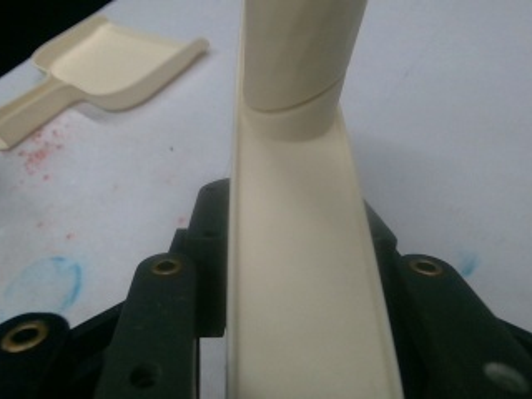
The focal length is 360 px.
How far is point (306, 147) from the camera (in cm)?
9.5
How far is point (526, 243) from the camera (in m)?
0.149
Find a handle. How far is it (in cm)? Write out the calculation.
Pixel: (9, 123)
Opposite edges: (17, 100), (35, 127)
Size in the image = √((35 - 17)² + (127 - 100)²) = 32 px
Real size ≈ 2.8 cm
Depth = focal length · real size / size in the image = 360 · 2.8 / 32 = 31.5 cm
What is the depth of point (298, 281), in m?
0.072
